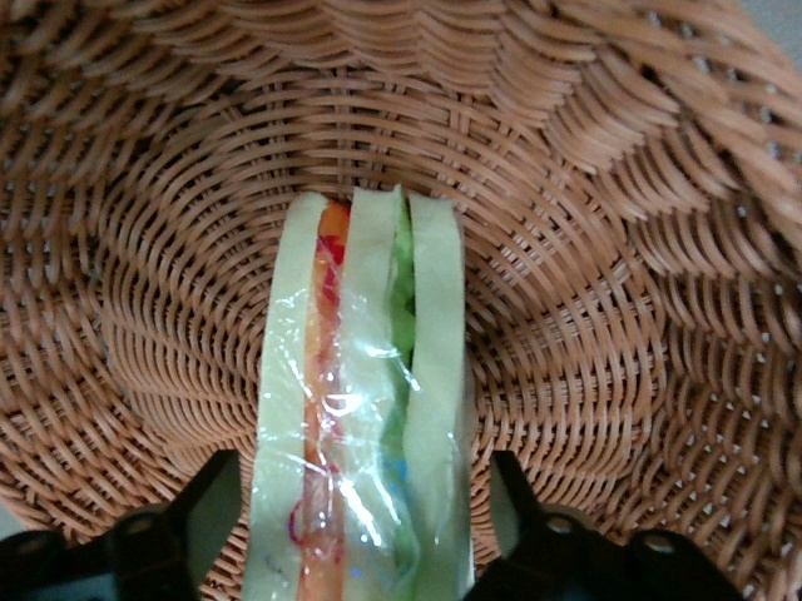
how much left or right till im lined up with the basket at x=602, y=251 0.070 m right, roughly.
